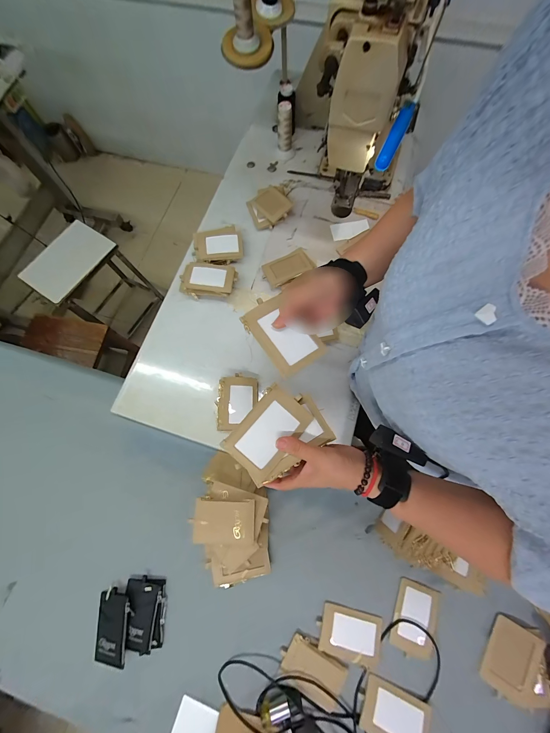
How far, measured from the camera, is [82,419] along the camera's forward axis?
602 millimetres

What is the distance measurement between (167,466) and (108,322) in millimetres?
1081

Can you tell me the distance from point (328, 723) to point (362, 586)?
0.704ft

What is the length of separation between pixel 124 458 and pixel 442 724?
76.5cm

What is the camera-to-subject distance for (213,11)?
38.89 inches

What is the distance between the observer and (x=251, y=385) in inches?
22.53

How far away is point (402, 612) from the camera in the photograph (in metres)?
0.493

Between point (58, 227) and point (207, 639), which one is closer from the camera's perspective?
point (207, 639)

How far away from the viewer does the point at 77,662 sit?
1.600ft

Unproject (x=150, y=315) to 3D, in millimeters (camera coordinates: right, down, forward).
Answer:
(-637, -262, 1349)

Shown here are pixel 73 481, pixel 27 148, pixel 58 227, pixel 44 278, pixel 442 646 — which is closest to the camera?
pixel 442 646

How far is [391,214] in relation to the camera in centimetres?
40.2

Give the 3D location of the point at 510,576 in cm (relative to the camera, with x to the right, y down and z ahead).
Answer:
(24.8, 22.1, 27.9)

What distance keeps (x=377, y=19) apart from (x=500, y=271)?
0.347 meters

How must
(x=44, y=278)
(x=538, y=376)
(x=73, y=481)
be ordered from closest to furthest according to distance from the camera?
(x=538, y=376) < (x=73, y=481) < (x=44, y=278)

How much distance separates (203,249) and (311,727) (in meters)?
0.959

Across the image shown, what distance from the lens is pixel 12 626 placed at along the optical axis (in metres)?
0.511

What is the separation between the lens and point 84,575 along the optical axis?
0.532 meters

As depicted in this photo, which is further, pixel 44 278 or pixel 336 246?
pixel 44 278

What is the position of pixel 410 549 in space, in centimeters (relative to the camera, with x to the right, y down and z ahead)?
(23.9, 32.5, 46.9)

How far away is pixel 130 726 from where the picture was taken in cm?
46.8

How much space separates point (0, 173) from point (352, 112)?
1.196 metres

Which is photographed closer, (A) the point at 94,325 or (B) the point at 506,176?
(B) the point at 506,176
